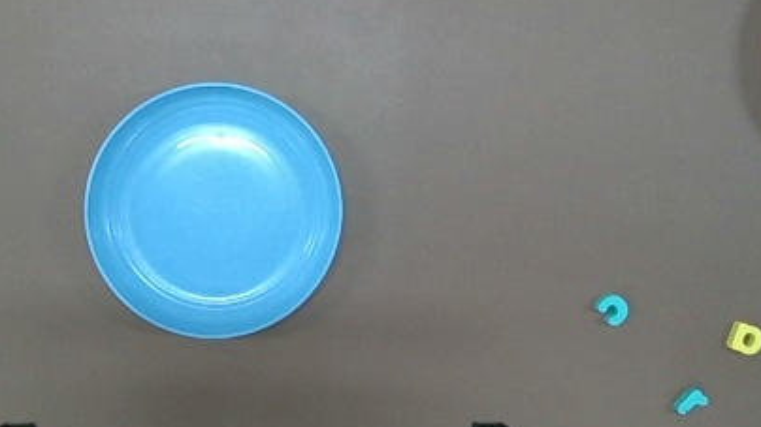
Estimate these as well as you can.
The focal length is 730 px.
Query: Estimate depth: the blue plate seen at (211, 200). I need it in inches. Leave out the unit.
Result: 23
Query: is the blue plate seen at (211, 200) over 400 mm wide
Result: no
